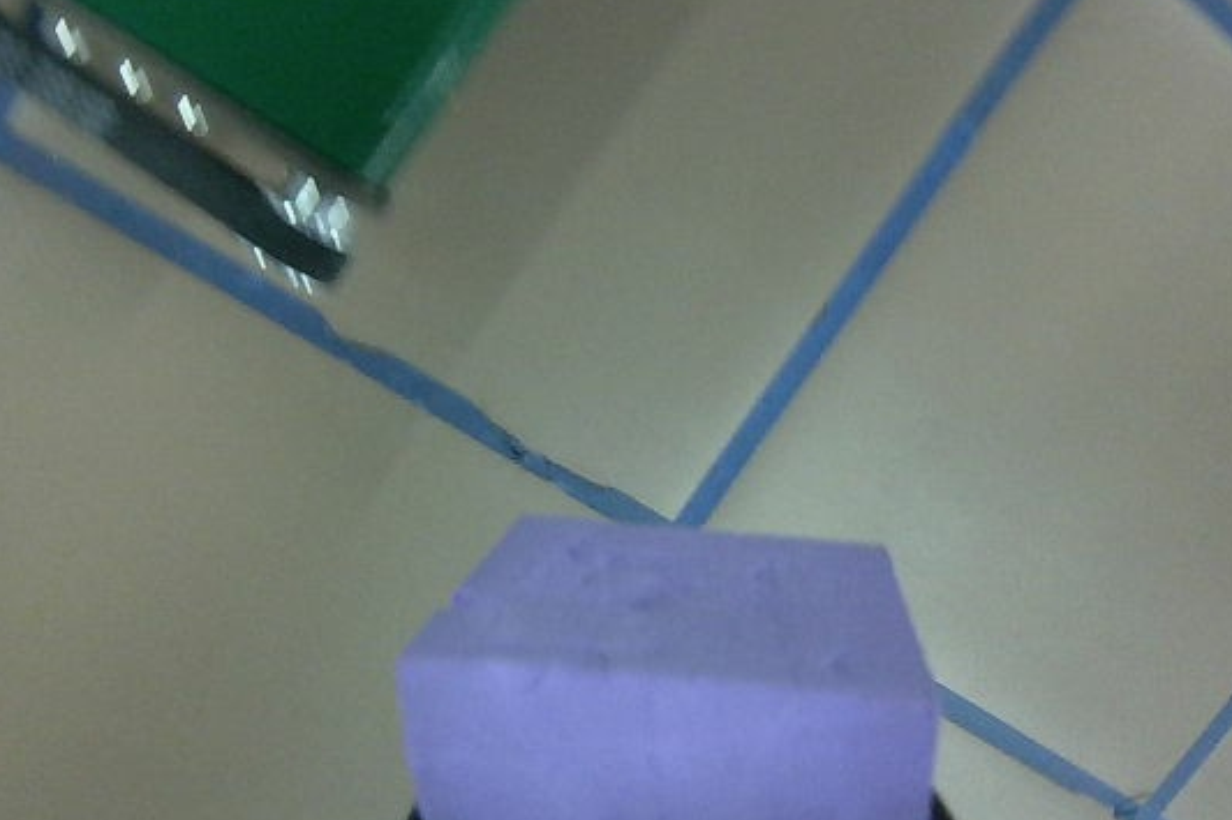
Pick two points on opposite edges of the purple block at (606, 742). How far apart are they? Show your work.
Physical span ≈ 5.8 cm
Opposite edges: (405, 742), (937, 742)
Span in pixels = 937 − 405 = 532 px
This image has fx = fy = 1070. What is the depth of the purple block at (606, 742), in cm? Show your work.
Distance = focal length × physical span ÷ span in pixels = 1070 × 5.8 ÷ 532 = 11.7 cm
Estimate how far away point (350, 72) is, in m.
0.246
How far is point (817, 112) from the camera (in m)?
0.327
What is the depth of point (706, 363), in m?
0.343
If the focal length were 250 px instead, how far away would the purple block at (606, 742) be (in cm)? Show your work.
Distance = focal length × physical span ÷ span in pixels = 250 × 5.8 ÷ 532 = 2.7 cm
